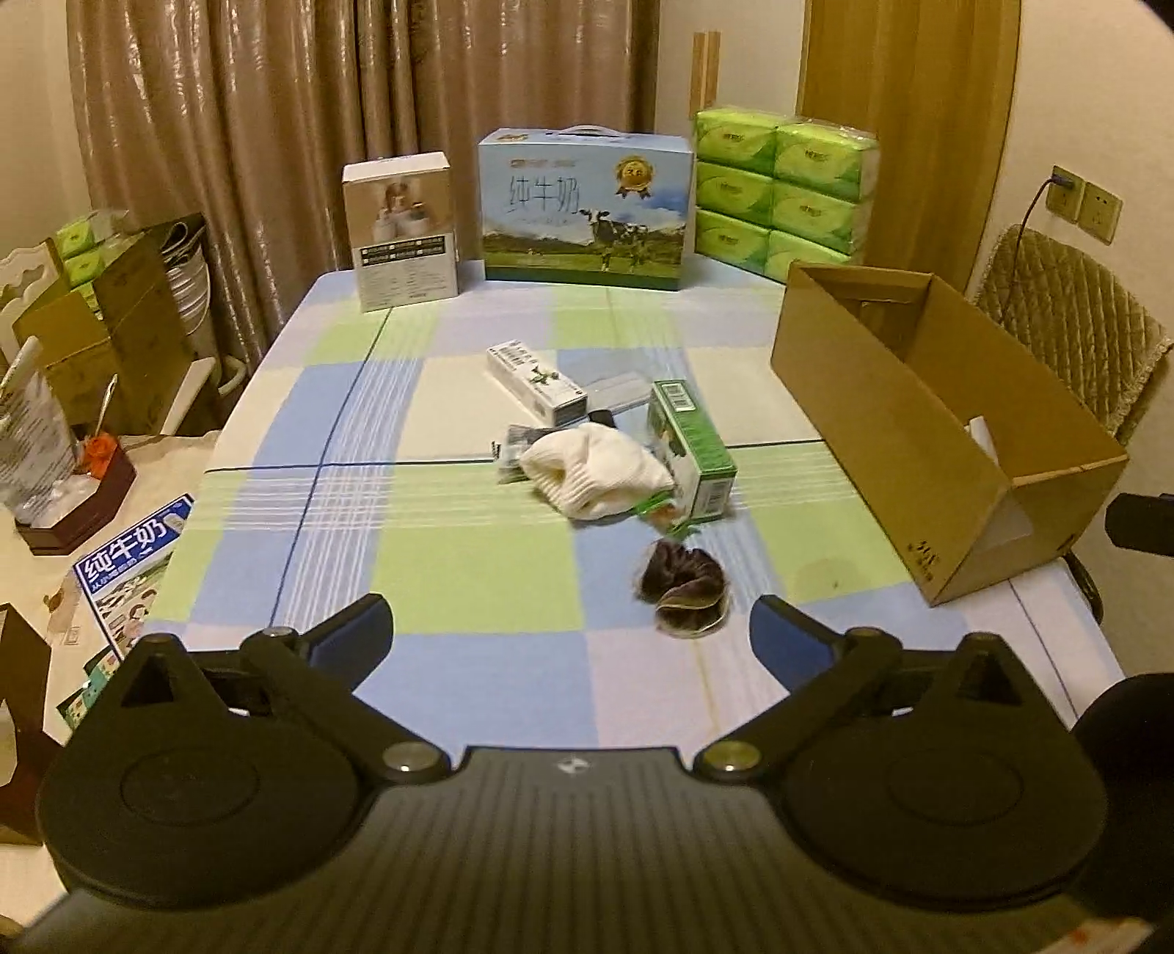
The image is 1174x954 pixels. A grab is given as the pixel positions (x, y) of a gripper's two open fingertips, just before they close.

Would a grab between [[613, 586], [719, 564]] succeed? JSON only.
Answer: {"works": true}

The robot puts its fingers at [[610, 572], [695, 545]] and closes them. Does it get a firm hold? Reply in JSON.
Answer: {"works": false, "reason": "slips"}

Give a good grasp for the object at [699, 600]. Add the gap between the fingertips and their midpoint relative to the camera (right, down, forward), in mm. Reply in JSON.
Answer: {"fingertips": [[626, 606], [729, 578]], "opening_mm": 77, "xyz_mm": [72, 85, 358]}

